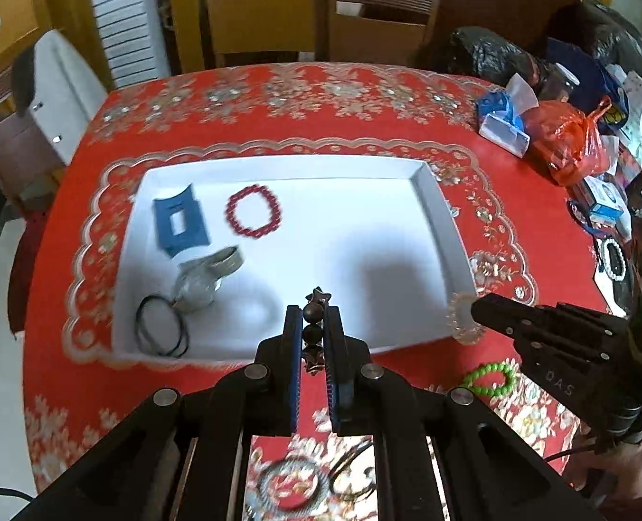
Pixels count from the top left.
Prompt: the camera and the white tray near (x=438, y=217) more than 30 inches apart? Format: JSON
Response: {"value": false}

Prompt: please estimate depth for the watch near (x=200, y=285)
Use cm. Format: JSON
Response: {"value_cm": 24.3}

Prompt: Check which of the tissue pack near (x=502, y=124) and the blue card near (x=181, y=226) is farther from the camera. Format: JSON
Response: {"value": "tissue pack"}

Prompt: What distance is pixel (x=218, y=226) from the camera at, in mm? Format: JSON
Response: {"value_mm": 295}

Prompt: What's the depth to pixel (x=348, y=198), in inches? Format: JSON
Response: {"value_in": 13.0}

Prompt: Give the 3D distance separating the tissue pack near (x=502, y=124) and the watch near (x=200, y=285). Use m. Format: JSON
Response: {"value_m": 0.531}

